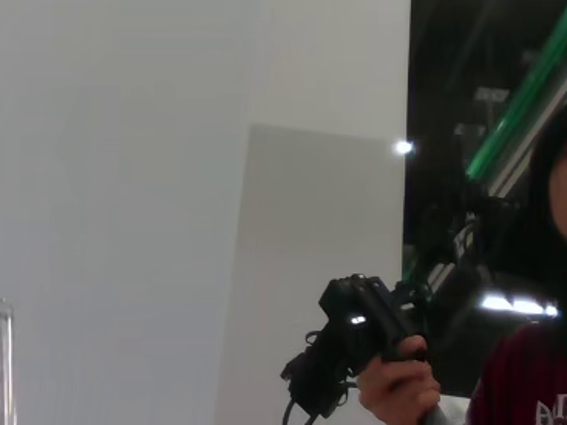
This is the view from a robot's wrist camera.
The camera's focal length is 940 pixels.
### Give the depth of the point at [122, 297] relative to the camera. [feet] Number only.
2.9

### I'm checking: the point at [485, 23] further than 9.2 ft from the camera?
Yep.

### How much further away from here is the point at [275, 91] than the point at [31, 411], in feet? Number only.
4.4

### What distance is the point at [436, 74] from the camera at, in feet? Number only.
18.0

